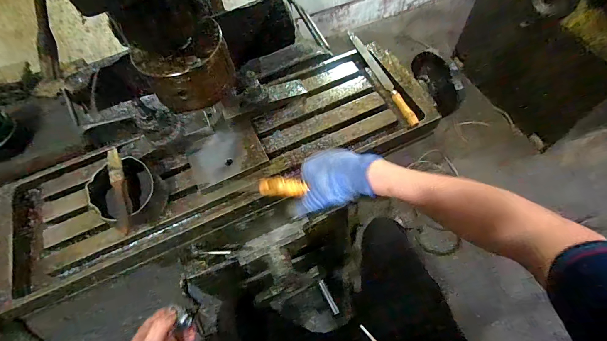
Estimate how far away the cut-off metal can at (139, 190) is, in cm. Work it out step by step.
Opposite edges: (86, 192), (168, 192)
Physical size across the line of sight ≈ 13.6 cm
Apparent size = 168 − 86 = 82 px
Focal length ≈ 310 px
Distance = focal length × physical size ÷ apparent size = 310 × 13.6 ÷ 82 = 51.4 cm
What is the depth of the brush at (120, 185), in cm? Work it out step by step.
Opposite edges: (113, 147), (127, 234)
Physical size across the line of sight ≈ 13.9 cm
Apparent size = √((127 − 113)² + (234 − 147)²) = 88 px
Distance = focal length × physical size ÷ apparent size = 310 × 13.9 ÷ 88 = 49.0 cm
